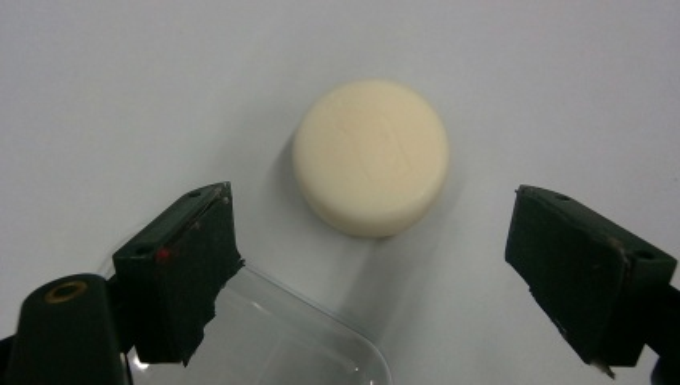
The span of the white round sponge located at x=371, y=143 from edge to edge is 6.1 cm.
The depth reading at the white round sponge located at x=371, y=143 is 13.8 cm.
